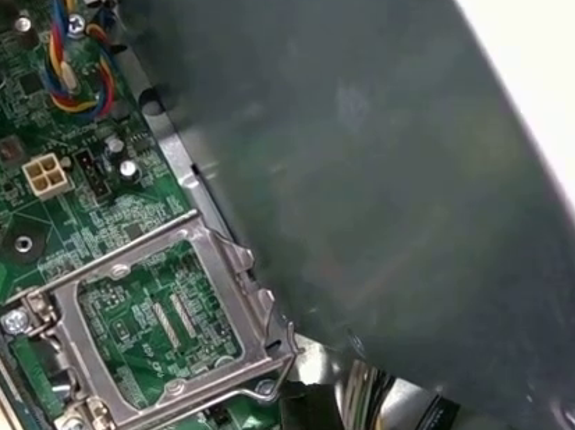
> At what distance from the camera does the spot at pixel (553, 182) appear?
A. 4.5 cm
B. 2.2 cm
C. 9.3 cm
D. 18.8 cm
A. 4.5 cm
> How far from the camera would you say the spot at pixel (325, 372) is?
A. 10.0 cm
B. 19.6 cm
B. 19.6 cm
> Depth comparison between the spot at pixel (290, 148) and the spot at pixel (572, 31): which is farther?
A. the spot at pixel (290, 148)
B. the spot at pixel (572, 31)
A. the spot at pixel (290, 148)
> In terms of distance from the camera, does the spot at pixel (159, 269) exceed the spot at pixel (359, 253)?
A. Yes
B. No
A. Yes
